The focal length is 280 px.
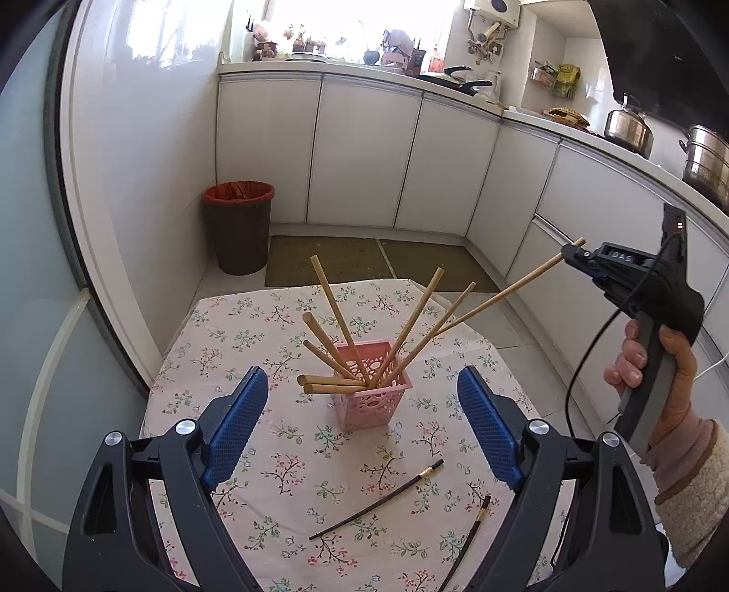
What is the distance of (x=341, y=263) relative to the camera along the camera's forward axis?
114.9cm

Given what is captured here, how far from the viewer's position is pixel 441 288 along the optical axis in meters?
1.12

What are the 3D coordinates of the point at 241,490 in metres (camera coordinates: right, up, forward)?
(-0.148, -0.230, 0.254)

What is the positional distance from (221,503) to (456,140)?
4.490 ft

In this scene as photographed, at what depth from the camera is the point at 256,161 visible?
3.196 ft

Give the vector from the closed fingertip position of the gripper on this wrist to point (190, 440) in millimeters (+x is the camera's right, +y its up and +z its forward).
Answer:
(-53, -8, -66)

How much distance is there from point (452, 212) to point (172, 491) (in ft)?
4.66

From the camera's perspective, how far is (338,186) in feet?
3.69

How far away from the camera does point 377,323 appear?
0.52 metres

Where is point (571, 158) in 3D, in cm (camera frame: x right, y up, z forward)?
(71.2, 48.1, 68.3)

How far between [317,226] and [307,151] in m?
0.35

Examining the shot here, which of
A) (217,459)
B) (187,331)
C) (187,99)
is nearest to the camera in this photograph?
(217,459)

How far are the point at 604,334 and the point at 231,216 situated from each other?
1.24m

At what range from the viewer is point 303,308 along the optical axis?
513mm

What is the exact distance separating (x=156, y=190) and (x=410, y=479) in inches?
31.04

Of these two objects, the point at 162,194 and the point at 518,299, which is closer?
the point at 162,194

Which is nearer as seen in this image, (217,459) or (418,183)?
(217,459)

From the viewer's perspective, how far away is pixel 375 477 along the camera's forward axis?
0.987ft

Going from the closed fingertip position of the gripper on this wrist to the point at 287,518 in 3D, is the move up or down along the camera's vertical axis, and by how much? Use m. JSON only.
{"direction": "down", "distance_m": 0.219}

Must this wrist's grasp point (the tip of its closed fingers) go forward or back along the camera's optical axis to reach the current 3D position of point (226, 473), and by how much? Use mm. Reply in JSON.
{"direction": "back", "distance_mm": 61}

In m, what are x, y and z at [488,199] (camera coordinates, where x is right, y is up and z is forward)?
(0.585, 0.466, 1.183)

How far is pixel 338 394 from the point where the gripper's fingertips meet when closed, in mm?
241

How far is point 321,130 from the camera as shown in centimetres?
94.9

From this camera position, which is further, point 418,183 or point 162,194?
point 418,183

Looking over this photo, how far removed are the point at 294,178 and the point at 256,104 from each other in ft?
1.18

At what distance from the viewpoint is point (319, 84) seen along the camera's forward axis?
2.695ft

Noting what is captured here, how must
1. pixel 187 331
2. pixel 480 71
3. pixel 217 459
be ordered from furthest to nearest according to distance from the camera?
pixel 480 71 → pixel 187 331 → pixel 217 459
